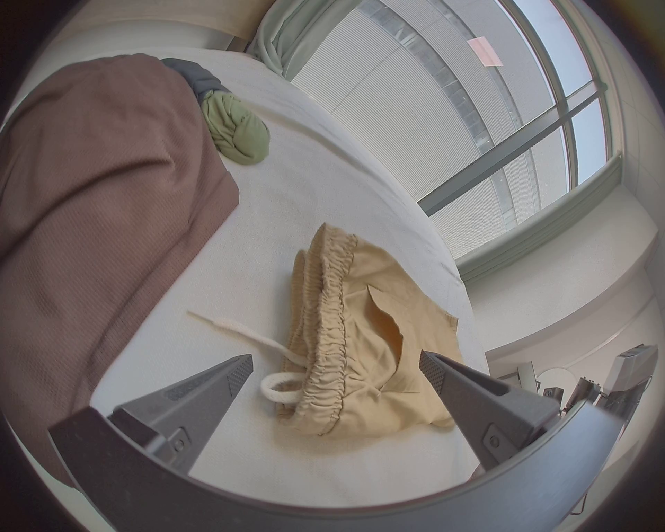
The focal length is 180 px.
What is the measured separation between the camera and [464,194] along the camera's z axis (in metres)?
1.136

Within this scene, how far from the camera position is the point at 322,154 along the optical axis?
373 mm

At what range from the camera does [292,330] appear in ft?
0.441

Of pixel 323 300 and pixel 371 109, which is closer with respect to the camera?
pixel 323 300

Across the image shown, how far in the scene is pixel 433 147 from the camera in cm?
100.9

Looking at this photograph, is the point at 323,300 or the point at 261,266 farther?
the point at 261,266

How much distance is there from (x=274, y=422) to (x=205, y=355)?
67mm

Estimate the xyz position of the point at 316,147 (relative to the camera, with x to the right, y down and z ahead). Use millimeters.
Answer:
(-39, -278, 370)

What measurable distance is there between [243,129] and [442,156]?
1.406 meters

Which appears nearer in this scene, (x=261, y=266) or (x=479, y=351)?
(x=261, y=266)

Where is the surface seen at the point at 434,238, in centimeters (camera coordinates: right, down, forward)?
(58.6, -16.2, 94.7)

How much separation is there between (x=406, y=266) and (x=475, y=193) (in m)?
1.323

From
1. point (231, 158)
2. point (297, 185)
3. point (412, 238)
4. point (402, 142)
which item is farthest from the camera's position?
point (402, 142)

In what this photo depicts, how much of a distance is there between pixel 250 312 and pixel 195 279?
1.92 inches

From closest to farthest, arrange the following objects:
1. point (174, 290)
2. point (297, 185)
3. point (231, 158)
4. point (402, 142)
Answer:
point (174, 290)
point (231, 158)
point (297, 185)
point (402, 142)

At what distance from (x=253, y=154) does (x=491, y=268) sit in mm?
2178

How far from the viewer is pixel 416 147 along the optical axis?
3.365 feet

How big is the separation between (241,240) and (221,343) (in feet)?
0.293

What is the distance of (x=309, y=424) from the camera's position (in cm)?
8.3

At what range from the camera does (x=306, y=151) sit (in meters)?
0.322

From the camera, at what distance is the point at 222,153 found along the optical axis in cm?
17.7

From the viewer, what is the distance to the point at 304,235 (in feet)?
0.694

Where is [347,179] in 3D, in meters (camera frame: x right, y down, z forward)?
(0.035, -0.203, 0.393)
